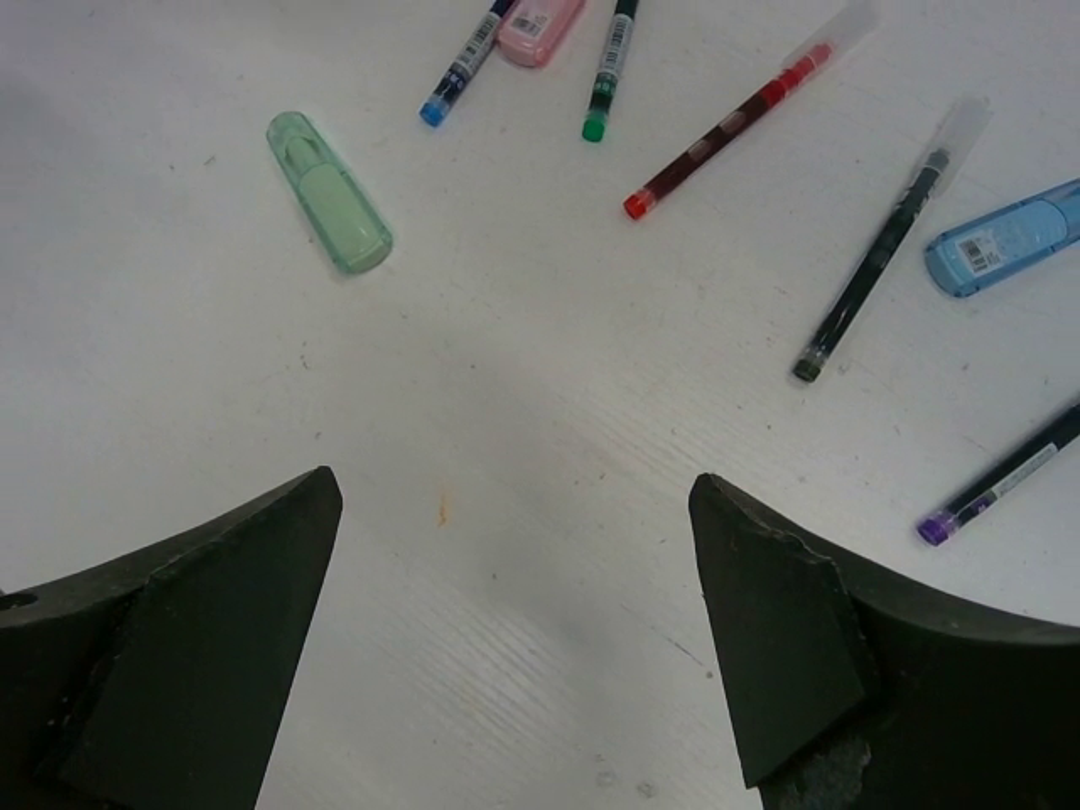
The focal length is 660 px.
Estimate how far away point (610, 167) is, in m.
0.290
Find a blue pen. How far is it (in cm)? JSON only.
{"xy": [436, 108], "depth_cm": 29.5}
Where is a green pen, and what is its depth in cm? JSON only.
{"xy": [358, 240], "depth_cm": 28.2}
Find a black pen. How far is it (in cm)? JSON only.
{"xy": [966, 122], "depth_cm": 27.7}
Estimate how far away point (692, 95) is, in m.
0.292
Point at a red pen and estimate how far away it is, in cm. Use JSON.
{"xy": [766, 97], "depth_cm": 28.1}
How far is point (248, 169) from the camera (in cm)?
30.6
